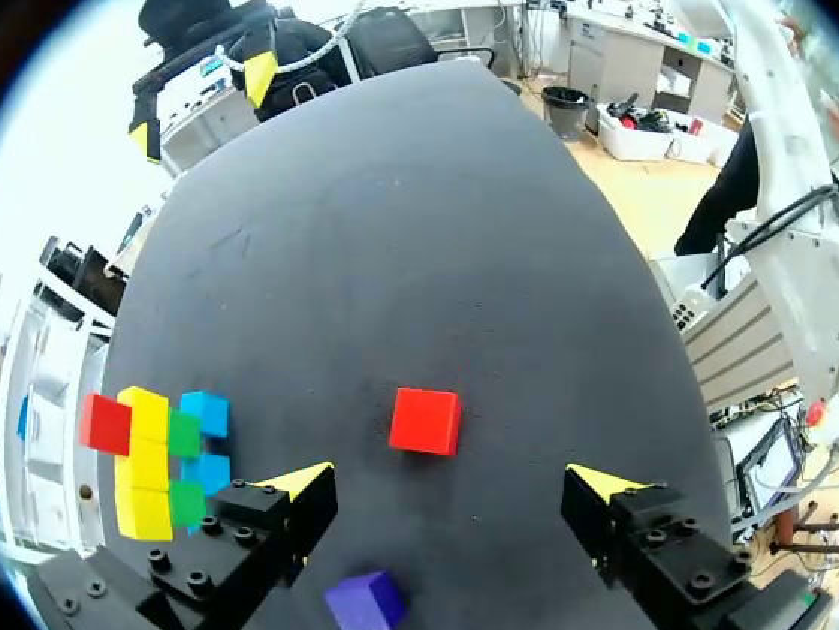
Out of the purple cube seen at 365,602 and the green cube seen at 183,425, the one further from the camera is the green cube.
The span of the red cube seen at 425,413 from edge to edge is 0.032 m.
In the real scene, the red cube seen at 425,413 and the purple cube seen at 365,602 are separated by 0.106 m, point to point.
In camera coordinates, the red cube seen at 425,413 has a depth of 0.151 m.
